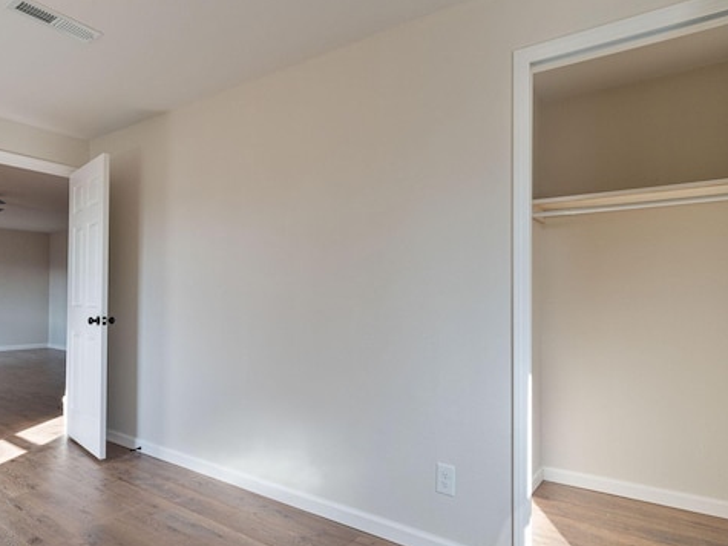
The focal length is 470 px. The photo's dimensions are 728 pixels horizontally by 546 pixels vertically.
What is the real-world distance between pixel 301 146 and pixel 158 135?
1.43m

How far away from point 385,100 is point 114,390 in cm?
307

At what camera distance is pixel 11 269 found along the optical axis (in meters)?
9.07

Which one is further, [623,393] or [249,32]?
[623,393]

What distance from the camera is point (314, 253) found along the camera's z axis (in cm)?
259

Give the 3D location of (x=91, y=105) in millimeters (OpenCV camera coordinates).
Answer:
(-1905, -1166, 3278)

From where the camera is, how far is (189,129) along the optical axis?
10.8 ft

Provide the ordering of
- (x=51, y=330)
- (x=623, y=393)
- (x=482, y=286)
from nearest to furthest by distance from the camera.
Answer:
(x=482, y=286), (x=623, y=393), (x=51, y=330)

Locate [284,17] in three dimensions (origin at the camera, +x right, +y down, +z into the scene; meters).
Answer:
(-0.38, -1.21, 2.28)

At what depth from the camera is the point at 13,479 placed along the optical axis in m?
2.81

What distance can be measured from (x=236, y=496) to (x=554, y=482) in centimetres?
201

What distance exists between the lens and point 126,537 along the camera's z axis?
85.8 inches

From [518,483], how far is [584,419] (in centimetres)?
130

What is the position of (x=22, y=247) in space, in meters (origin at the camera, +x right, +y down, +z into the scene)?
(-6.87, -0.50, 9.27)

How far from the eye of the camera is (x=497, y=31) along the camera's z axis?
209cm

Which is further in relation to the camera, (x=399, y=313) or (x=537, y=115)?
(x=537, y=115)

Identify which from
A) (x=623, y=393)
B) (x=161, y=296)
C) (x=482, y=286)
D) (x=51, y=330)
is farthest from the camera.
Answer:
(x=51, y=330)

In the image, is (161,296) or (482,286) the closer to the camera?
(482,286)

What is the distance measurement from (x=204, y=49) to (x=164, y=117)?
1061 millimetres

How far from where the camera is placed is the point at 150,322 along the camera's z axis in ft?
11.3

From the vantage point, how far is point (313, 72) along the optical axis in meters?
2.66

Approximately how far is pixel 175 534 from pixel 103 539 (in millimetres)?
328

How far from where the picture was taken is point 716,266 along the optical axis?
265 centimetres
